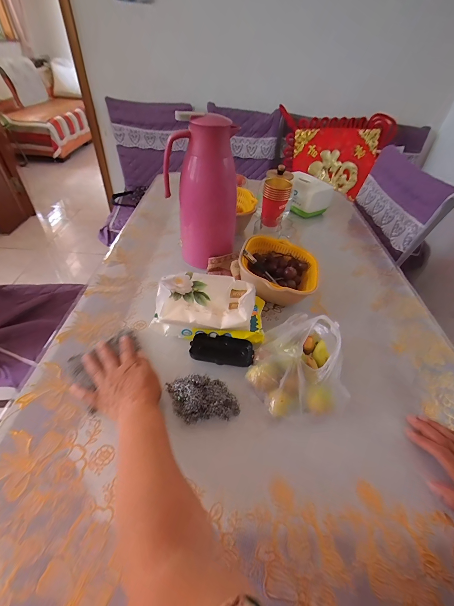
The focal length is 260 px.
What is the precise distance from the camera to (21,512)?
0.311 meters

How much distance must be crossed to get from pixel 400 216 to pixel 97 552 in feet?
3.585

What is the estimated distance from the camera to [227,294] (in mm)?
452

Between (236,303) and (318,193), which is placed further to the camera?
(318,193)

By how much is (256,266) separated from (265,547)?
1.455 ft

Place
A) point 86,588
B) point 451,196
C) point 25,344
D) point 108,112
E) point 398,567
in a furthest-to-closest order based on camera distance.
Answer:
point 108,112
point 25,344
point 451,196
point 398,567
point 86,588

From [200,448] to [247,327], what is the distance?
19.8 cm

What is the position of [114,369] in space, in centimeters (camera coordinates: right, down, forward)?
(-17.7, 10.5, 41.4)

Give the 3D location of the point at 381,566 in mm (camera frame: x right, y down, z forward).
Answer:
(179, 304, 304)

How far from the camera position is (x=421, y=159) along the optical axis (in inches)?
59.58

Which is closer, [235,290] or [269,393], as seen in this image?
[269,393]

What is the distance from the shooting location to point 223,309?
462 millimetres

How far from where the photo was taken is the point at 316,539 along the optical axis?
0.314m

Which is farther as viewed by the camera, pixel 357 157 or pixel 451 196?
pixel 357 157

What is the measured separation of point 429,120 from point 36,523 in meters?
1.941

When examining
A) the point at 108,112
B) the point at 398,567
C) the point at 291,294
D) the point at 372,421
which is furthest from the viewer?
the point at 108,112

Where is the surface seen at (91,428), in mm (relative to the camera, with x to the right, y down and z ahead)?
(-197, 181, 380)

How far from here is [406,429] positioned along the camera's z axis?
416mm

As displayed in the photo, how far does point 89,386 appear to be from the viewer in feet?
1.328

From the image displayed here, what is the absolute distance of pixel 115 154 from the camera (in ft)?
4.864

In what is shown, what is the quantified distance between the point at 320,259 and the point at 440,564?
0.614m

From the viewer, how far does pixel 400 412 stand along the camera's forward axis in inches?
18.09

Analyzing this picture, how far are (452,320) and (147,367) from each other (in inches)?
63.94
